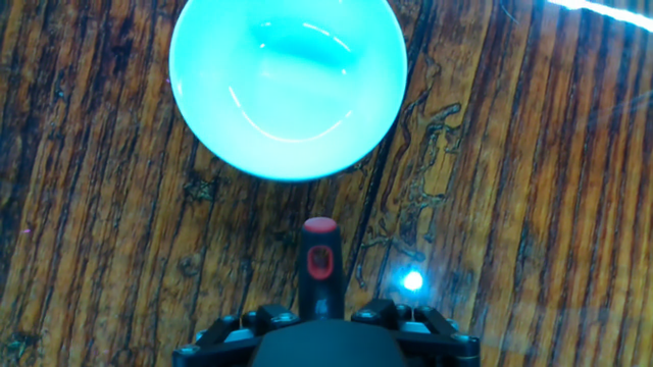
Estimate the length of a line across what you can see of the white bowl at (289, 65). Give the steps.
Actual span ≈ 15.1 cm
Edge pixels: (173, 90), (404, 90)
Span in pixels = 404 − 173 = 231 px
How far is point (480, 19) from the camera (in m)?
0.394
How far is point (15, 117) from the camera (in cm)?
35.8
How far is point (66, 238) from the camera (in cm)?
35.7
